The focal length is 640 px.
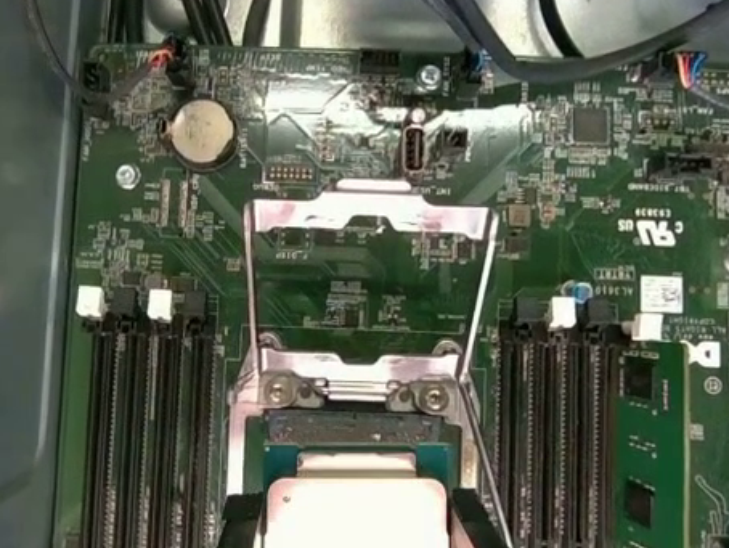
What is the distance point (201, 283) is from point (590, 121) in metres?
0.13

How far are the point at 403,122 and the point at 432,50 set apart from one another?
0.115ft

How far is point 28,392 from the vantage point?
0.17 m

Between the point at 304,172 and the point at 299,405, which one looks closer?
the point at 299,405

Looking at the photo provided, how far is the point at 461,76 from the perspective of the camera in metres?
0.19

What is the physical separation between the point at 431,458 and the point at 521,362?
5.4cm

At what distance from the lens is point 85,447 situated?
0.19 metres

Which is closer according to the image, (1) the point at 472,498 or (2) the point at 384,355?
(1) the point at 472,498

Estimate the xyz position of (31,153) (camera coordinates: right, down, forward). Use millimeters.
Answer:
(-92, -33, 168)

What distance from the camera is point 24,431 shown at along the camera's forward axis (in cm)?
17.3

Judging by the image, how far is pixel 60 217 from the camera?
0.616ft

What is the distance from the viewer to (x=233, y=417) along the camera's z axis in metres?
0.19

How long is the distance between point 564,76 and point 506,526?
0.14m

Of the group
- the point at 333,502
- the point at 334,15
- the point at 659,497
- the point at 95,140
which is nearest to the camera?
the point at 333,502

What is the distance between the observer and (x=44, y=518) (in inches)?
7.31

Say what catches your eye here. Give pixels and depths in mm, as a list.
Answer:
- cpu (354, 543): 148 mm

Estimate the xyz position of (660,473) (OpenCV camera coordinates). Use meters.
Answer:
(0.078, 0.053, 0.175)

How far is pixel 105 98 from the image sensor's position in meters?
0.18
